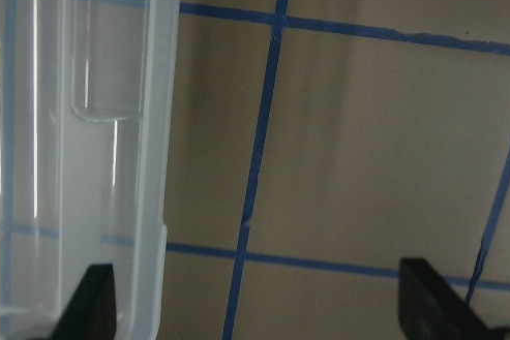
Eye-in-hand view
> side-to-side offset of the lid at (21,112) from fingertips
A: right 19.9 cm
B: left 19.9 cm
B
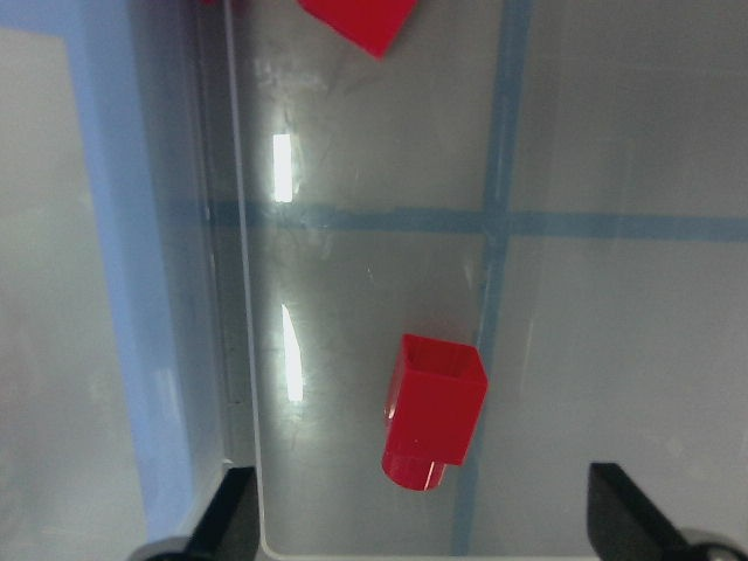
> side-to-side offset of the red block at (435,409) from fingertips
right 0.8 cm
